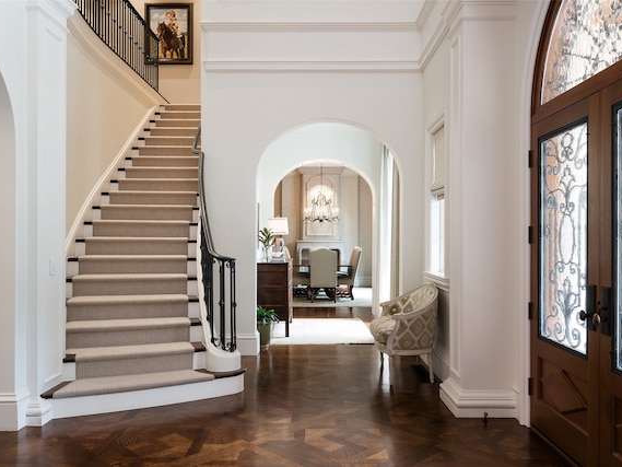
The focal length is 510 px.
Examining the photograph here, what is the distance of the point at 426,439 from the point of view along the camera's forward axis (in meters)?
3.44

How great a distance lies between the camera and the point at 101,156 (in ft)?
21.0

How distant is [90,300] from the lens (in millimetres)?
4729

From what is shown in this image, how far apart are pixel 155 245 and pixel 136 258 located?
35cm

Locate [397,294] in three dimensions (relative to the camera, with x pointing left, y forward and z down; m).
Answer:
(-1.20, 7.08, 0.85)

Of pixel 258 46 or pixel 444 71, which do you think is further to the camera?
pixel 258 46

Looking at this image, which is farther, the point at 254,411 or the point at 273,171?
the point at 273,171

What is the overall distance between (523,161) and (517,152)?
116 millimetres

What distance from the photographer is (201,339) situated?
4.69 metres

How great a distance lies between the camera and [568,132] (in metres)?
3.15

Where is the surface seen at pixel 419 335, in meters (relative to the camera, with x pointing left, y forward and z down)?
(-1.00, 4.71, 0.94)

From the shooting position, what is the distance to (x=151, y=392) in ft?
13.6

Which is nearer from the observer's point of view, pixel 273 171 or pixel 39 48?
pixel 39 48

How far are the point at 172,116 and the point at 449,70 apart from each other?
211 inches

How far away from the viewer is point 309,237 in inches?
559

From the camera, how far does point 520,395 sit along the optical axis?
374cm

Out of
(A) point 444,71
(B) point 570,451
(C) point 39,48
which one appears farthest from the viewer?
(A) point 444,71

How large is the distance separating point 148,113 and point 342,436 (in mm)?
6396

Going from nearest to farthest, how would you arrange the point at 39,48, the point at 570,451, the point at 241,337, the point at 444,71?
1. the point at 570,451
2. the point at 39,48
3. the point at 444,71
4. the point at 241,337

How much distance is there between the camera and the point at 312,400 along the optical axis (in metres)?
4.26

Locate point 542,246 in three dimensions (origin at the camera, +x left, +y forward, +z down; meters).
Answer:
(-1.60, 3.51, 0.09)

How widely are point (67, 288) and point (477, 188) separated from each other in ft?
12.5

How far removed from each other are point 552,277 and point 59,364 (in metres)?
3.70
